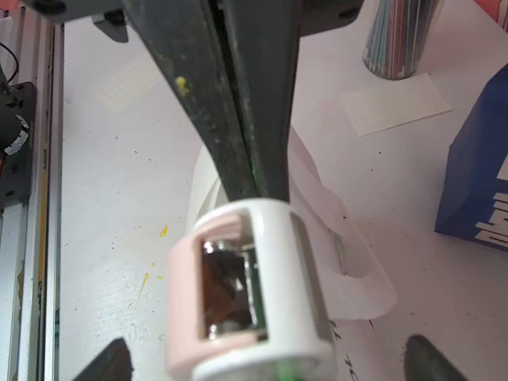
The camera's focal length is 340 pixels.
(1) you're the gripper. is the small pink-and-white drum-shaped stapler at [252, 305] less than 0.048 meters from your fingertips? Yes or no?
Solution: yes
